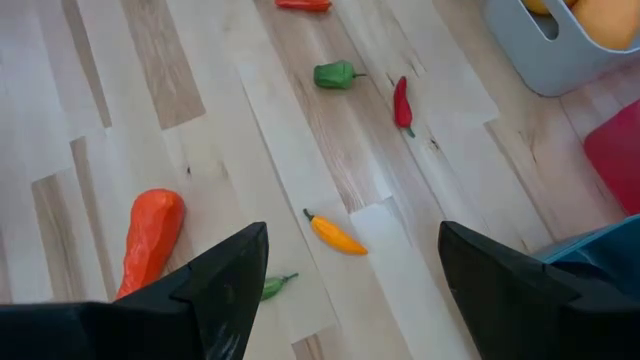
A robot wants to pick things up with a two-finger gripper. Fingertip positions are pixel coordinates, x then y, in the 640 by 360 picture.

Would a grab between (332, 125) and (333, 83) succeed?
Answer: No

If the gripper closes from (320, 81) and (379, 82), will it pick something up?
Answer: No

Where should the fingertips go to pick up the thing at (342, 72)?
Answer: [[331, 111], [344, 51]]

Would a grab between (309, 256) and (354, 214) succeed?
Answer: Yes

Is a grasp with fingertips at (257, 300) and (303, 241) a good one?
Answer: No

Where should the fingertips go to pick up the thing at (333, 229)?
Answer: [[322, 255], [349, 222]]

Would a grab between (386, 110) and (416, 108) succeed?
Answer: Yes

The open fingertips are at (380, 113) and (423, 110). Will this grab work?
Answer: Yes

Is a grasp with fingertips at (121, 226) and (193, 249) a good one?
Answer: Yes

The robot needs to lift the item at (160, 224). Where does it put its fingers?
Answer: [[127, 216], [185, 255]]

